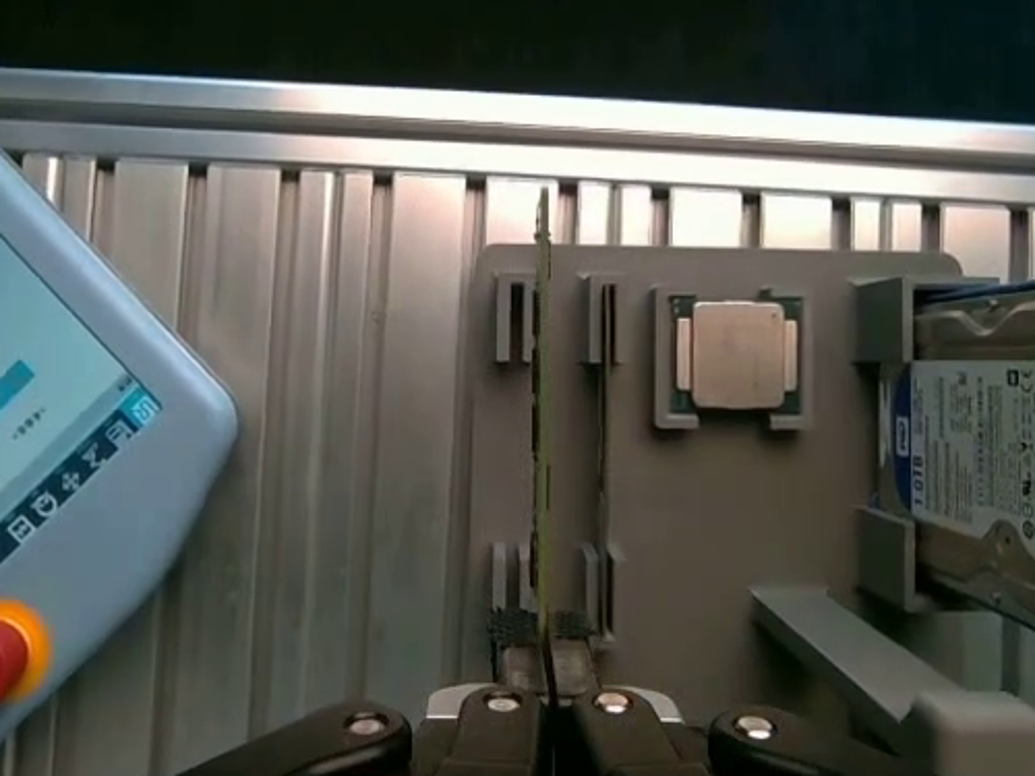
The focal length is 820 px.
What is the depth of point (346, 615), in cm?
34.0
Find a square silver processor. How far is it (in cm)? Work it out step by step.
Position in the image: (744, 363)
Endpoints: (690, 355), (795, 355)
Size in the image = 795 − 690 = 105 px
True size ≈ 4.4 cm
Distance = focal length × true size / size in the image = 820 × 4.4 / 105 = 34.4 cm
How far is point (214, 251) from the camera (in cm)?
34.8
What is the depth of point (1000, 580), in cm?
25.8
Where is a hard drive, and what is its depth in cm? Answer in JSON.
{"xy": [1025, 419], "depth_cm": 24.7}
